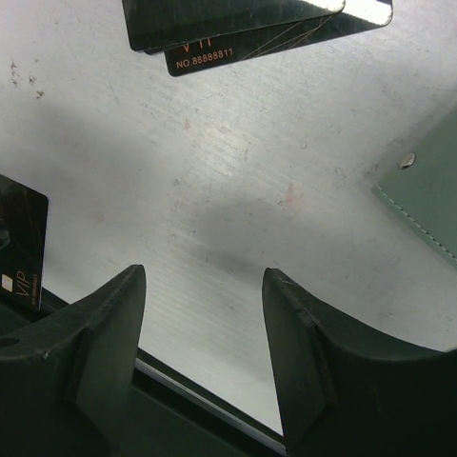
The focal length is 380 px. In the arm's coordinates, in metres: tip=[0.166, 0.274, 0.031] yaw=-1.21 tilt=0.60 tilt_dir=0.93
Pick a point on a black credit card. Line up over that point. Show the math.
Black credit card: pixel (12, 271)
Spot straight below the gripper: (227, 243)
Offset right in the picture ≈ -0.143 m
Offset up in the picture ≈ -0.042 m
Picture right, in the arm's axes = (cos(yaw), sin(yaw)) = (cos(-1.21), sin(-1.21)) = (0.353, -0.936)
Picture up, in the arm's axes = (-sin(yaw), cos(yaw)) = (0.936, 0.353)
Move = offset right × picture right + offset up × picture up = -0.143 × (0.353, -0.936) + (-0.042) × (0.936, 0.353) = (-0.090, 0.119) m
Goal = tip + move = (0.166, 0.274) + (-0.090, 0.119) = (0.076, 0.393) m
Distance to move = √((-0.090)² + 0.119²) = 0.149 m
Lined up before the move (within 0.02 m)? 0.149 ≥ 0.02, so no
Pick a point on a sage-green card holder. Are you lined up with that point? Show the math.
Sage-green card holder: pixel (456, 194)
Spot straight below the gripper: (227, 243)
Offset right in the picture ≈ 0.087 m
Offset up in the picture ≈ 0.035 m
Picture right, in the arm's axes = (cos(yaw), sin(yaw)) = (cos(-1.21), sin(-1.21)) = (0.353, -0.936)
Picture up, in the arm's axes = (-sin(yaw), cos(yaw)) = (0.936, 0.353)
Move = offset right × picture right + offset up × picture up = 0.087 × (0.353, -0.936) + 0.035 × (0.936, 0.353) = (0.063, -0.069) m
Goal = tip + move = (0.166, 0.274) + (0.063, -0.069) = (0.229, 0.205) m
Distance to move = √(0.063² + (-0.069)²) = 0.093 m
Lined up (within 0.02 m)? 0.093 ≥ 0.02, so no
